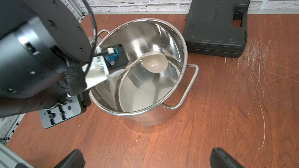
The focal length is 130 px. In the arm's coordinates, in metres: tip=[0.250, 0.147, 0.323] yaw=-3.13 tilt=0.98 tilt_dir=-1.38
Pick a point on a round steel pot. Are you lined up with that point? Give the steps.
Round steel pot: at (149, 119)
Where the gripper would land, going straight down: (178, 157)
Error right in the image ≈ -0.056 m
Error up in the image ≈ 0.080 m
Image right, in the arm's axes = (cos(yaw), sin(yaw)) = (cos(-3.13), sin(-3.13)) = (-1.000, -0.012)
Image up, in the arm's axes = (-sin(yaw), cos(yaw)) = (0.012, -1.000)
Move = error right × image right + error up × image up = -0.056 × (-1.000, -0.012) + 0.080 × (0.012, -1.000) = (0.057, -0.079) m
New position = tip + move = (0.250, 0.147) + (0.057, -0.079) = (0.307, 0.068) m
Distance to move = √(0.057² + (-0.079)²) = 0.097 m
Lined up (within 0.02 m)? 0.097 ≥ 0.02, so no
